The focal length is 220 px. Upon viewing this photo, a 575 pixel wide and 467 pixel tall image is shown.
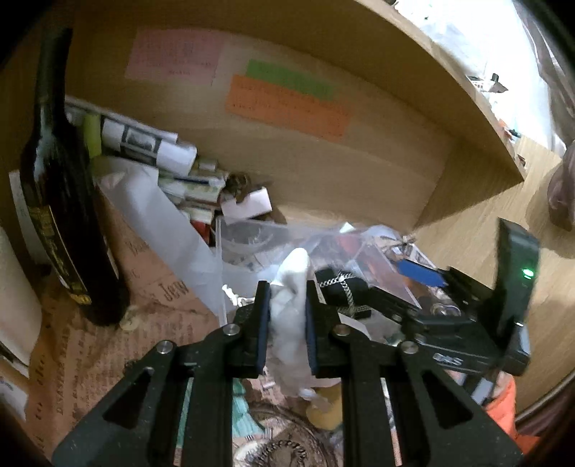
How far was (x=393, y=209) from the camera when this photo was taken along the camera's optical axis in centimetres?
49.2

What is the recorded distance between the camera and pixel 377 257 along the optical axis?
34.0 centimetres

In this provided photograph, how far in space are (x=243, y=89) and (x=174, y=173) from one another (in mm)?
170

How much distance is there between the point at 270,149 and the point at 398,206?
0.339 m

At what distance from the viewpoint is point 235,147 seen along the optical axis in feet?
1.079

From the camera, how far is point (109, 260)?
166 mm

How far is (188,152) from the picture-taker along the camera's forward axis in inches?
7.83

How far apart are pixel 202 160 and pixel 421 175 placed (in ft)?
1.543

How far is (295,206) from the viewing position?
0.424 meters

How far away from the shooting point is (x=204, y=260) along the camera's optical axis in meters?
0.283

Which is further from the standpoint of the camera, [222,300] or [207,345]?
[222,300]

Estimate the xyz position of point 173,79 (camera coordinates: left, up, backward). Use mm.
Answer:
(167, 223, -233)

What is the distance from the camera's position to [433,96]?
0.204 meters

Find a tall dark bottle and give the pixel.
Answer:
(61, 215)

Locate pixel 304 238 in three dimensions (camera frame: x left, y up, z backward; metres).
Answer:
(-0.026, -0.010, -0.340)

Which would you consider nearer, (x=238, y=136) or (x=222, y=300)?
(x=222, y=300)

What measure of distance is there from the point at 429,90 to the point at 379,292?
248 mm

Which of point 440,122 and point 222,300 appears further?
point 440,122
